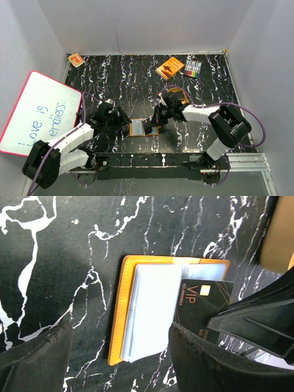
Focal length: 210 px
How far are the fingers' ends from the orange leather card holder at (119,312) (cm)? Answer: approx. 3.0 centimeters
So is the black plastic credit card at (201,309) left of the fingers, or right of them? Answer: right
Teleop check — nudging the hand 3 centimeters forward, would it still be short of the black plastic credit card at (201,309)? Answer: yes
